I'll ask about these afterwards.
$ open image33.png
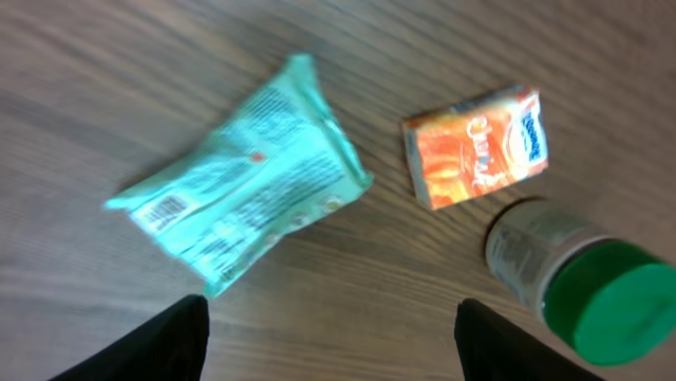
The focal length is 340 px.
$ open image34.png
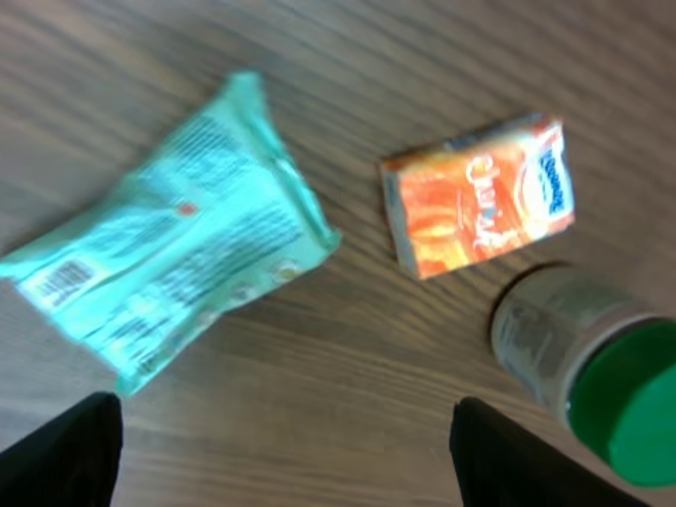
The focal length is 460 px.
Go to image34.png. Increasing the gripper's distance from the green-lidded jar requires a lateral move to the left.
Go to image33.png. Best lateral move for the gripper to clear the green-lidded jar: left.
